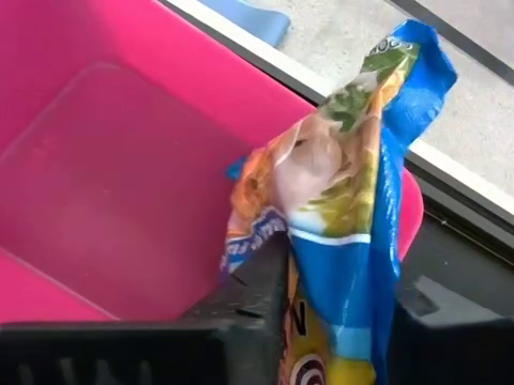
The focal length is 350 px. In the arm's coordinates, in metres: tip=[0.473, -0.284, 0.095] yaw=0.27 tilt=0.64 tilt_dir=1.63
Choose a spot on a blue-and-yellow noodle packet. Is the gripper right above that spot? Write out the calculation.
Blue-and-yellow noodle packet: at (350, 214)
Where the gripper would land: (323, 249)
Gap right in the image: about -0.003 m
Gap up in the image: about 0.005 m
Image right, in the arm's axes = (cos(yaw), sin(yaw)) = (cos(0.27), sin(0.27)) = (0.964, 0.267)
Image up, in the arm's axes = (-sin(yaw), cos(yaw)) = (-0.267, 0.964)
Move = gap right * image right + gap up * image up = -0.003 * (0.964, 0.267) + 0.005 * (-0.267, 0.964) = (-0.004, 0.004) m
Goal = tip + move = (0.473, -0.284) + (-0.004, 0.004) = (0.469, -0.280) m
Length of the move = sqrt((-0.004)^2 + 0.004^2) = 0.006 m
Lined up (within 0.02 m)? 0.006 < 0.02, so yes
